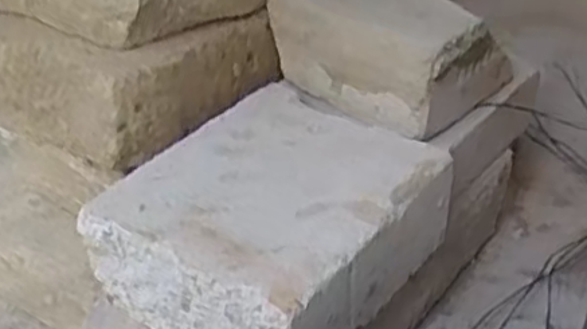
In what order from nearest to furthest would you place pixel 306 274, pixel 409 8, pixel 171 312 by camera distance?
pixel 306 274
pixel 171 312
pixel 409 8

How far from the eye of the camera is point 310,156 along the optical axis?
66.7cm

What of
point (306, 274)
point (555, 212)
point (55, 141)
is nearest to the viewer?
point (306, 274)

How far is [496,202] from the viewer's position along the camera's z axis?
2.669 ft

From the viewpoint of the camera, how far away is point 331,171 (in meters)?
0.647

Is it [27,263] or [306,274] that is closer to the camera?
[306,274]

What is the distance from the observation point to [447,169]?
2.173 ft

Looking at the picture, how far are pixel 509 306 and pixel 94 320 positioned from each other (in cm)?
38.5

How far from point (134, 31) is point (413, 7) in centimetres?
23.9

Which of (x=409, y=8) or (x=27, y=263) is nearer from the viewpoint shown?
(x=409, y=8)

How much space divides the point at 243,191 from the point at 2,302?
0.330 meters

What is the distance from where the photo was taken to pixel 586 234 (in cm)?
82.0

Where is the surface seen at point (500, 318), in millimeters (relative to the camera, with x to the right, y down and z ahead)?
(199, 149, 766)

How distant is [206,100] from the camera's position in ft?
2.465

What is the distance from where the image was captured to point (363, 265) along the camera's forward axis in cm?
59.6

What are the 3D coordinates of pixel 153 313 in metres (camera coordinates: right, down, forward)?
(-0.109, 0.117, 0.638)

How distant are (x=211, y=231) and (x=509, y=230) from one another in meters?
0.404

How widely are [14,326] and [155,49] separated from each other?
1.029 ft

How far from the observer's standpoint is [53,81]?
0.710m

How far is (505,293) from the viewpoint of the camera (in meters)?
0.793

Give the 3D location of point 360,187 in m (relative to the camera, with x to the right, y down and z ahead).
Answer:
(0.052, 0.018, 0.626)

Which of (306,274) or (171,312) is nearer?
(306,274)

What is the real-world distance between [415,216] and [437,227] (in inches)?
1.97
